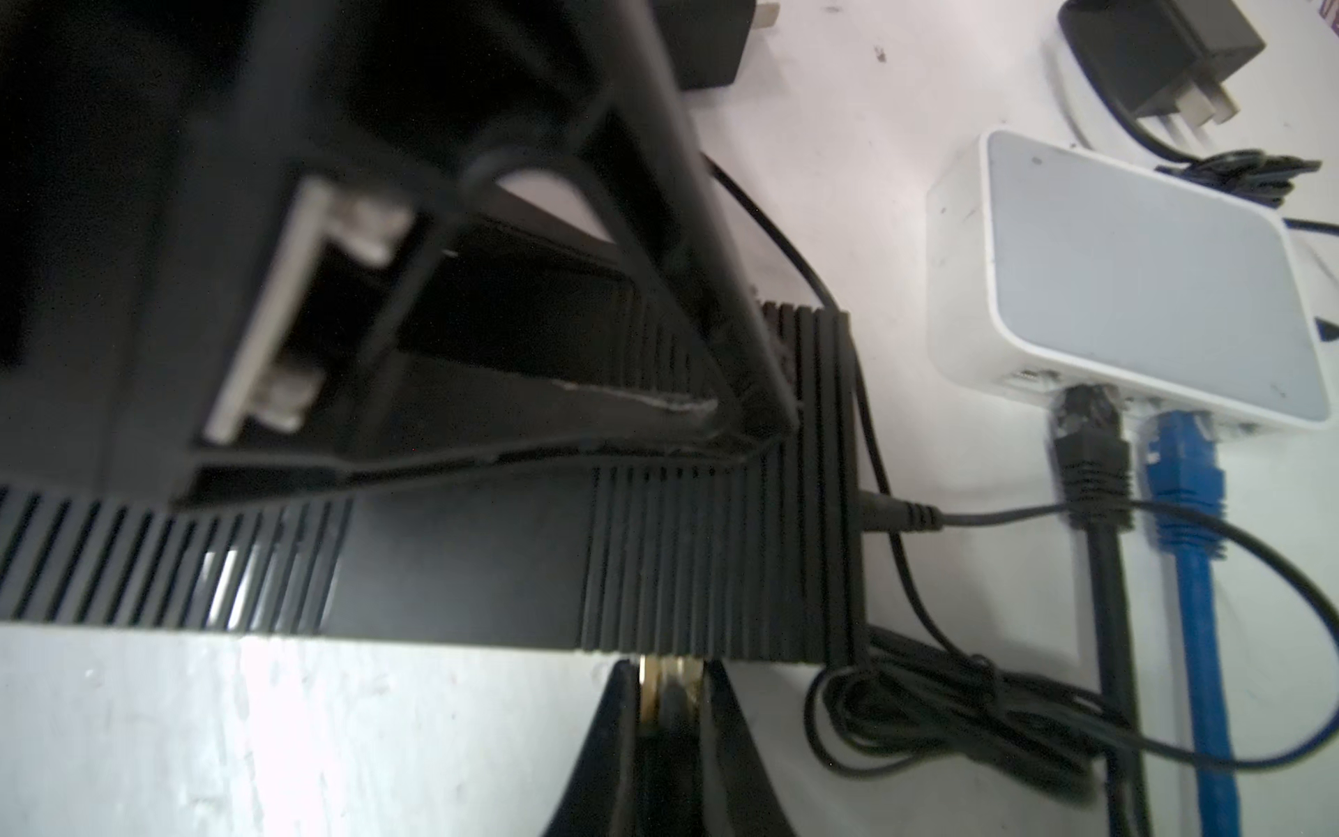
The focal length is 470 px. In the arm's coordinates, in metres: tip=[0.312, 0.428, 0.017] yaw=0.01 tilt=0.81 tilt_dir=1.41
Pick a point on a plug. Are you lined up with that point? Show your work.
Plug: pixel (670, 684)
Where the gripper would land if it went straight down: (661, 679)
Offset right in the image ≈ -0.001 m
Offset up in the image ≈ 0.001 m
Image right, in the arm's axes = (cos(yaw), sin(yaw)) = (cos(0.01), sin(0.01)) = (1.000, 0.010)
Image up, in the arm's axes = (-sin(yaw), cos(yaw)) = (-0.010, 1.000)
Move = offset right * image right + offset up * image up = -0.001 * (1.000, 0.010) + 0.001 * (-0.010, 1.000) = (-0.001, 0.001) m
Goal = tip + move = (0.312, 0.428) + (-0.001, 0.001) = (0.311, 0.429) m
Distance to move = sqrt((-0.001)^2 + 0.001^2) = 0.001 m
Lined up (within 0.02 m)? 0.001 < 0.02, so yes
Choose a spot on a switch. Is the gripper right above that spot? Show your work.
Switch: pixel (579, 552)
Where the gripper would land if it went straight down: (661, 679)
Offset right in the image ≈ -0.018 m
Offset up in the image ≈ 0.022 m
Image right, in the arm's axes = (cos(yaw), sin(yaw)) = (cos(0.01), sin(0.01)) = (1.000, 0.010)
Image up, in the arm's axes = (-sin(yaw), cos(yaw)) = (-0.010, 1.000)
Move = offset right * image right + offset up * image up = -0.018 * (1.000, 0.010) + 0.022 * (-0.010, 1.000) = (-0.018, 0.022) m
Goal = tip + move = (0.312, 0.428) + (-0.018, 0.022) = (0.294, 0.450) m
Distance to move = sqrt((-0.018)^2 + 0.022^2) = 0.028 m
Lined up (within 0.02 m)? 0.028 >= 0.02, so no
